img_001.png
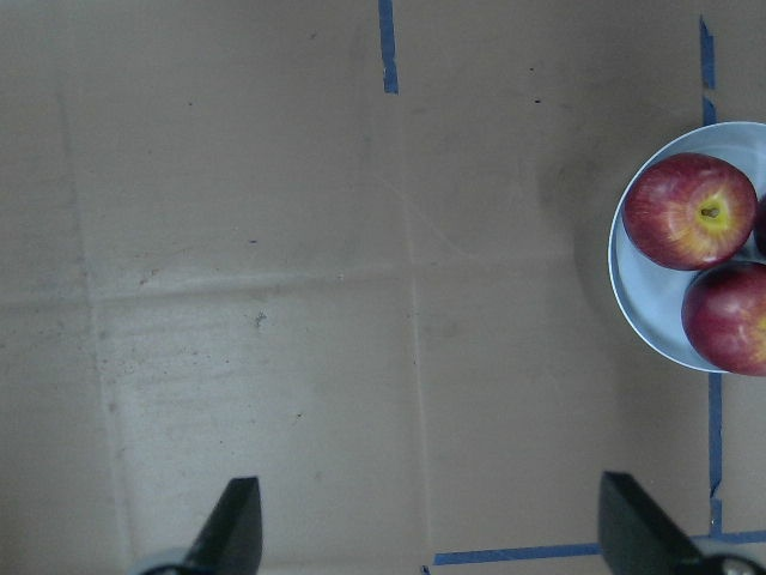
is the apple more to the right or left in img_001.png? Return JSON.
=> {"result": "right"}
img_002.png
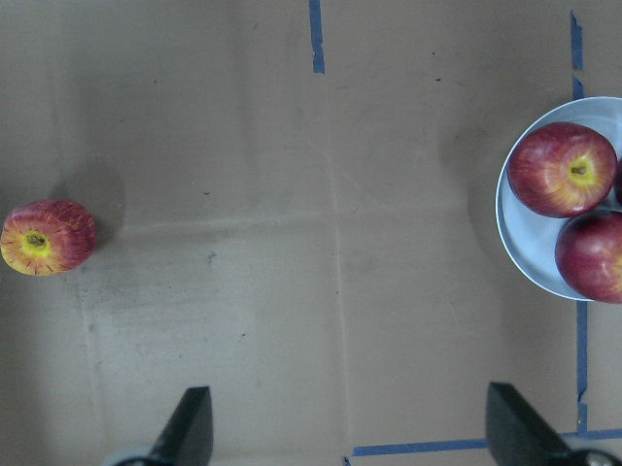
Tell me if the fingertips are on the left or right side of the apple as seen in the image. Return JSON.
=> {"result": "right"}
